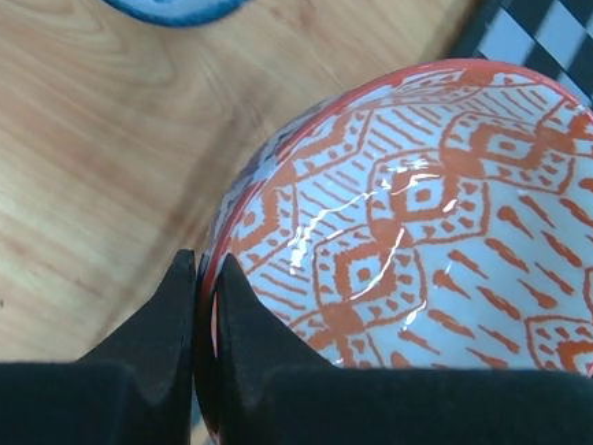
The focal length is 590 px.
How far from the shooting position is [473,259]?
18.1 centimetres

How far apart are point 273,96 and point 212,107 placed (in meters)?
0.040

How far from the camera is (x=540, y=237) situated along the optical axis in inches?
6.94

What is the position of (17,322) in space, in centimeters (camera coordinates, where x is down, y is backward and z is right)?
(5.4, -30.2, -15.0)

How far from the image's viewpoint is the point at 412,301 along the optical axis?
0.182 m

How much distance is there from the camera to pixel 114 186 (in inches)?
12.57

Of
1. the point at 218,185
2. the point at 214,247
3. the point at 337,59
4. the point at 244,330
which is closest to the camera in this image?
the point at 244,330

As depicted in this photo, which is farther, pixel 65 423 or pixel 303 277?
pixel 303 277

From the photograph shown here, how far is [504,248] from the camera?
0.179 m

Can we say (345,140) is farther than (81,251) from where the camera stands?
No

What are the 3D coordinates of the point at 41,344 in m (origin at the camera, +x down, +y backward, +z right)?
(0.067, -0.309, -0.139)

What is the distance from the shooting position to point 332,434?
0.033 metres

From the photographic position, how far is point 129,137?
32.0 cm

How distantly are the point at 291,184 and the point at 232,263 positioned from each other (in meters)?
0.041

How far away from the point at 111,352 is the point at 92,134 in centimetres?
25.4

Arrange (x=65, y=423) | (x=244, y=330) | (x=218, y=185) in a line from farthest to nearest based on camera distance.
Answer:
1. (x=218, y=185)
2. (x=244, y=330)
3. (x=65, y=423)

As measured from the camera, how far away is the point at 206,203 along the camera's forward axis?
0.347 m

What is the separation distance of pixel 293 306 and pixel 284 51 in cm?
23.1

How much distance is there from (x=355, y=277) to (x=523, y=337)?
49mm

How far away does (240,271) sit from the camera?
12.3 cm

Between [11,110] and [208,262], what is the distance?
221 mm

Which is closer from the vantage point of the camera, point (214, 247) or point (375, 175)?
point (214, 247)

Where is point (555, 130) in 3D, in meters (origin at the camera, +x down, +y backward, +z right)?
(-0.024, -0.161, 0.065)
